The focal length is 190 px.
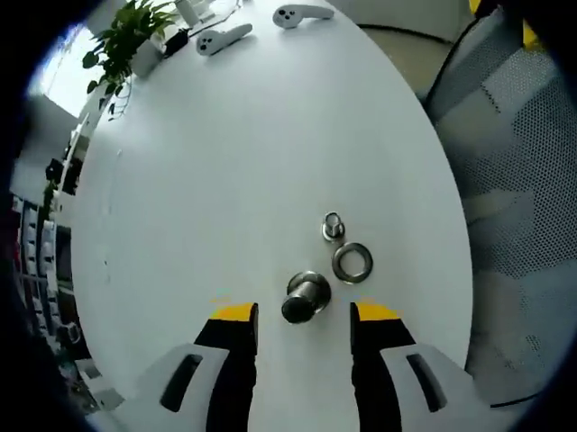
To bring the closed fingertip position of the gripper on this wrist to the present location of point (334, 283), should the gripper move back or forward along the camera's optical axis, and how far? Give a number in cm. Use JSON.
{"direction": "forward", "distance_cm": 4.0}

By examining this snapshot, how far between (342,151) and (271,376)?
0.833ft

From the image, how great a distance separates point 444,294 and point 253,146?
264 millimetres

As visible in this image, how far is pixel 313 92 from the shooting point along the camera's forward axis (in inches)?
7.97

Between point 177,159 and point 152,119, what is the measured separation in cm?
18.7

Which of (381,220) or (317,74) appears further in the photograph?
(317,74)

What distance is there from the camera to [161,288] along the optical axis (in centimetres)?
19.6

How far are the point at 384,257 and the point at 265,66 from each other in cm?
31.8

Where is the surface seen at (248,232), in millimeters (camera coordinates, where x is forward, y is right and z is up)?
(186, -52, -13)

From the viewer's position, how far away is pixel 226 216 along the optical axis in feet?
0.63

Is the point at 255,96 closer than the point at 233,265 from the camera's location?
No

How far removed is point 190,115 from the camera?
0.24m

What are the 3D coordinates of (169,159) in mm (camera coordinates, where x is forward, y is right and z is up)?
(229, -199, 91)

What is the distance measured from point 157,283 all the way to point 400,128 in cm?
36.7

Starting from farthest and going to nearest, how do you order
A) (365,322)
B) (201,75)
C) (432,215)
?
(201,75), (432,215), (365,322)

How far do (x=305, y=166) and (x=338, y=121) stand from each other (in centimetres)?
6.7

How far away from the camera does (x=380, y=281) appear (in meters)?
0.16

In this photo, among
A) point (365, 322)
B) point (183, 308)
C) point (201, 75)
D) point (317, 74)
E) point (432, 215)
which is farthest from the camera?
point (201, 75)

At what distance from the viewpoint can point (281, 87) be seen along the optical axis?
212mm

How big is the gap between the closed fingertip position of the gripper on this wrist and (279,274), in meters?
0.05

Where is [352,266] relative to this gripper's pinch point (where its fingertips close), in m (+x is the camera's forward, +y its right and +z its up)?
(0.040, 0.050, 0.008)

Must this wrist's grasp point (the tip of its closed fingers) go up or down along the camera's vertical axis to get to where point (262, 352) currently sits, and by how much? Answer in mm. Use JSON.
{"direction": "down", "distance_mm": 89}

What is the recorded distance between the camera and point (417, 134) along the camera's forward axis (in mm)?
173

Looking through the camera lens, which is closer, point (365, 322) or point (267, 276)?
point (365, 322)

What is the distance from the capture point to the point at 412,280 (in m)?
0.15

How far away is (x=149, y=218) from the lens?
0.22m

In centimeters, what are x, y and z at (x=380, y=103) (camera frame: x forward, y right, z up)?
(18.6, 9.7, 14.2)
